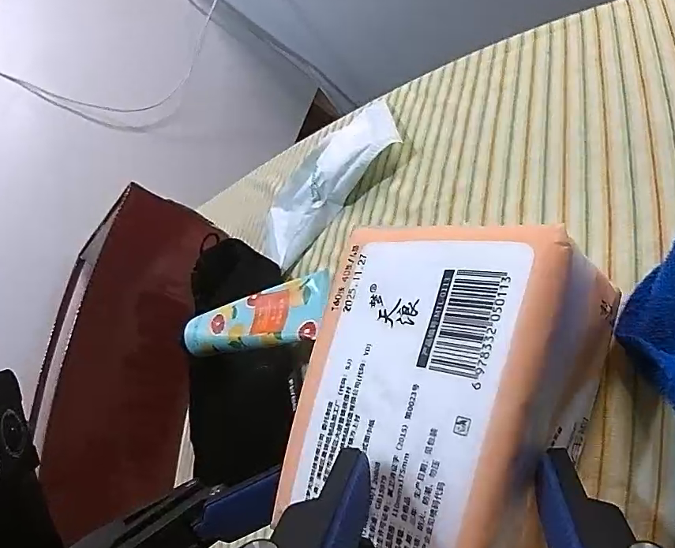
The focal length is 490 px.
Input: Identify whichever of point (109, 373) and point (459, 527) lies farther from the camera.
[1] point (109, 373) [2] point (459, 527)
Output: [1]
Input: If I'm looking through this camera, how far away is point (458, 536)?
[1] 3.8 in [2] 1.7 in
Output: [1]
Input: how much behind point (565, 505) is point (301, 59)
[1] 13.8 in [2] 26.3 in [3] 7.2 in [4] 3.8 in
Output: [2]
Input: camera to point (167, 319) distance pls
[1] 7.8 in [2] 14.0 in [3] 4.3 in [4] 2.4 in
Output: [2]
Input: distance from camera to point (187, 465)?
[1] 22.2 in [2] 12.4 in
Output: [2]
